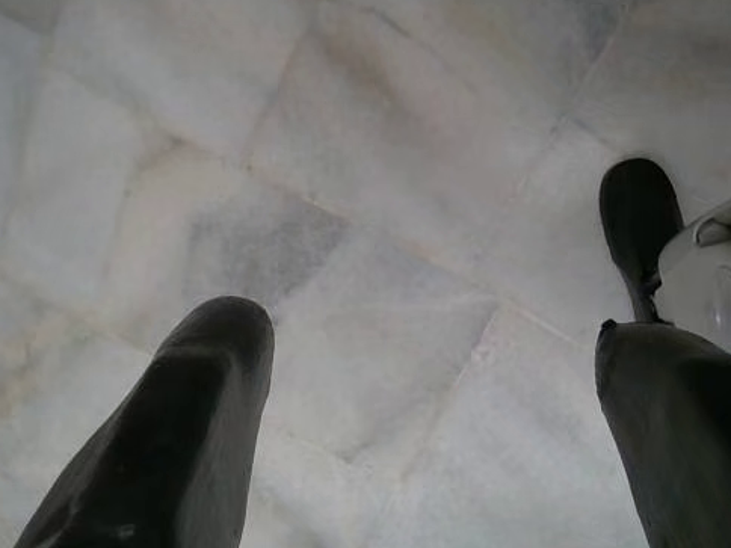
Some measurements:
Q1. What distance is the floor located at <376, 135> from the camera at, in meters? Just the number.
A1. 0.647

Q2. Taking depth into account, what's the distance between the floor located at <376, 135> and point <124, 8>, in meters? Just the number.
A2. 0.335

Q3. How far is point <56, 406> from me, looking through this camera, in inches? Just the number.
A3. 31.3

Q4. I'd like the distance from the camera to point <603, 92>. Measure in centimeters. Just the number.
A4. 59.1

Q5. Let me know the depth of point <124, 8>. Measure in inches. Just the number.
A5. 27.7

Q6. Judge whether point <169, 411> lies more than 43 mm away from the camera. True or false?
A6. true

